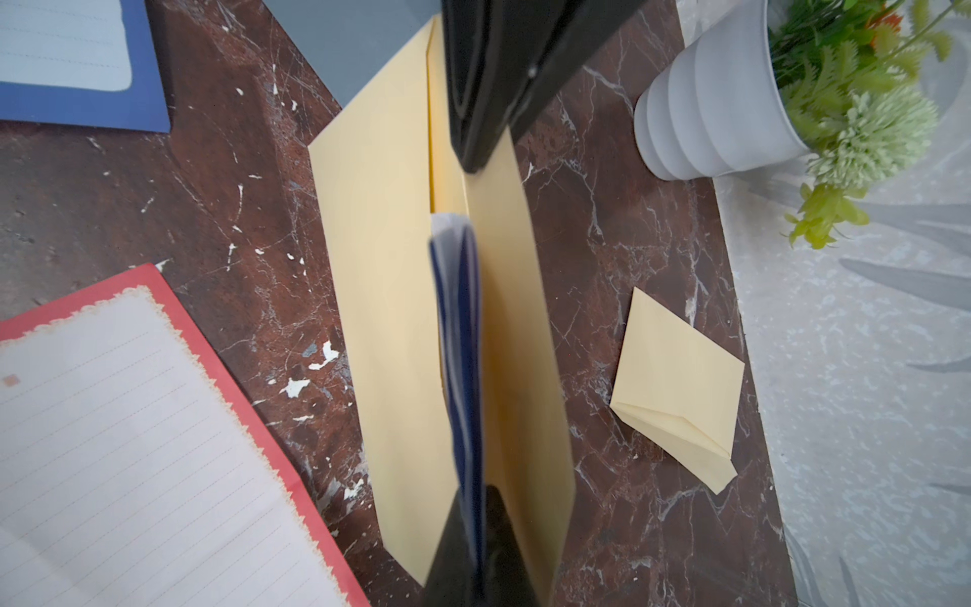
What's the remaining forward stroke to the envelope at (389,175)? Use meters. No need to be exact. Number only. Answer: 0.07
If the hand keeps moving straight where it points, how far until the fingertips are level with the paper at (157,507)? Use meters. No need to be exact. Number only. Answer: 0.04
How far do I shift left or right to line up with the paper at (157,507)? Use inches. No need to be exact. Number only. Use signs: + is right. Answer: -6
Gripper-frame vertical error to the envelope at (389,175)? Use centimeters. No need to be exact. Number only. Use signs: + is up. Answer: 7
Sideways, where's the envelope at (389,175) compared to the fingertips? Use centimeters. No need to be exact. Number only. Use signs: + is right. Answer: -3
